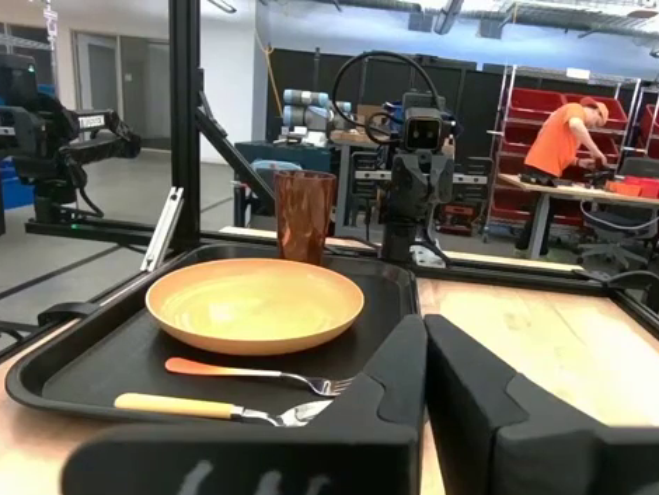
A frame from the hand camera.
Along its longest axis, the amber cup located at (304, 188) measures 0.128m.
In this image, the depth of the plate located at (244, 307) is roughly 0.566m.
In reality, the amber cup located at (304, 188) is 0.073m wide.
